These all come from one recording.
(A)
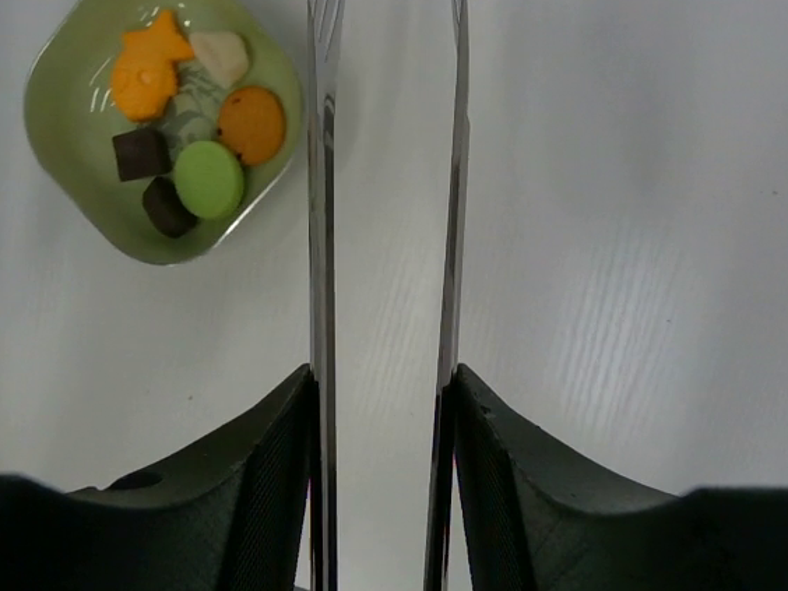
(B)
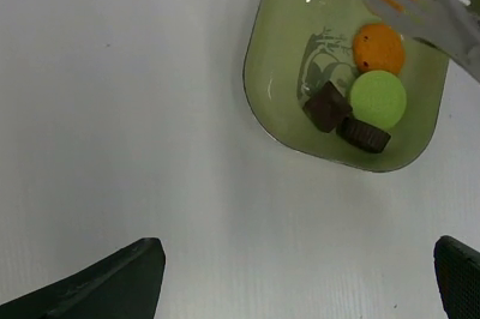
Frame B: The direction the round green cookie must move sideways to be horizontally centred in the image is left.
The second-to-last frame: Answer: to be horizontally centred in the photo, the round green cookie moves right.
